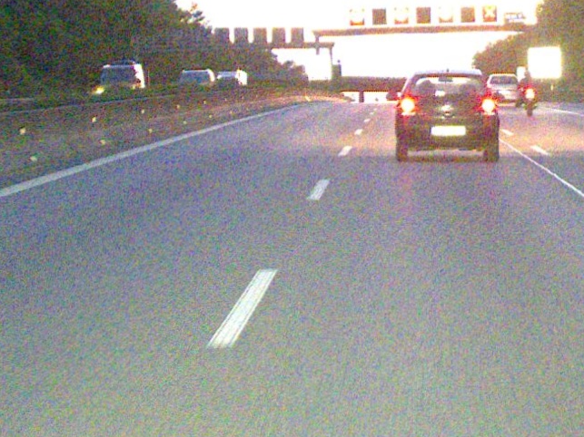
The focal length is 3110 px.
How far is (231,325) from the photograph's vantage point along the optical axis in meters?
17.8

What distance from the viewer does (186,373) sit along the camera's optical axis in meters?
15.1

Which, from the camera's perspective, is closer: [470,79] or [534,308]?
[534,308]

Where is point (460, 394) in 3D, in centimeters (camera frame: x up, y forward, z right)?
(-80, 1420, 77)

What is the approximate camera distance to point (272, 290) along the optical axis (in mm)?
20254

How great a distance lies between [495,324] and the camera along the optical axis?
1781 centimetres

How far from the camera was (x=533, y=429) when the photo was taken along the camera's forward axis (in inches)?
503

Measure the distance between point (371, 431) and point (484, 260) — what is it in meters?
10.9

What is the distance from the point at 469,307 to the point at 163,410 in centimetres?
588

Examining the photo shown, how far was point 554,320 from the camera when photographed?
60.2ft

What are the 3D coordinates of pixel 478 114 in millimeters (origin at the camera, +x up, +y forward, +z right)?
(1543, 46290, 2769)

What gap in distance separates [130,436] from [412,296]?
7.55m

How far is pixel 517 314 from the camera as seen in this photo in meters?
18.6

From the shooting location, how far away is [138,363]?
15.7 meters

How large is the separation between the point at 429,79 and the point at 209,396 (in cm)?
3334

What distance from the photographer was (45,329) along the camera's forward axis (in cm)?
1786

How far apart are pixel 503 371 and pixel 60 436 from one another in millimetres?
3172

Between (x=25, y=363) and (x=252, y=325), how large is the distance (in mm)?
2286

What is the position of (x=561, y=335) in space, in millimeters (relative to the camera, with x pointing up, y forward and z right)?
(-648, 17168, 1487)
